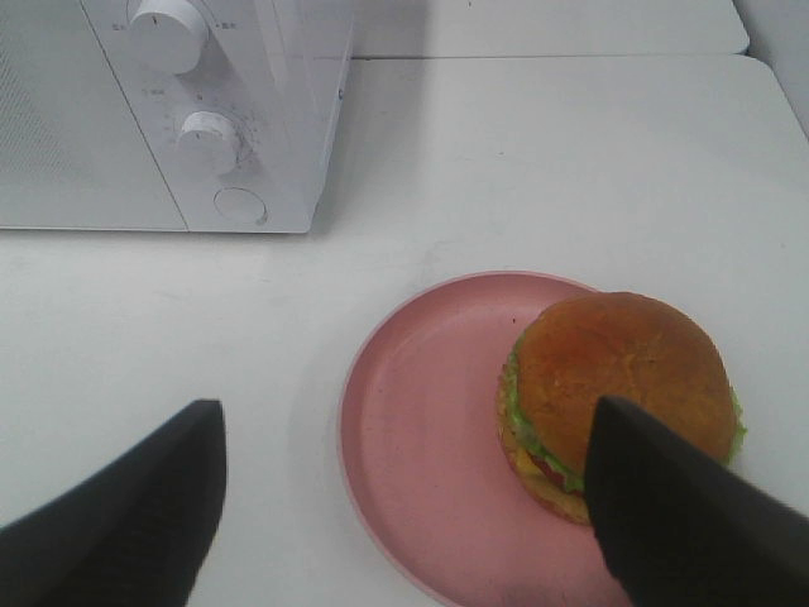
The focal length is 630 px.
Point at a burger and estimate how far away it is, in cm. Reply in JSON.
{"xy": [620, 381], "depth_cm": 28.6}
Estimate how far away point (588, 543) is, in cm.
34.4
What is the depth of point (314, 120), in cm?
46.0
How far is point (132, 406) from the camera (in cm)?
40.6
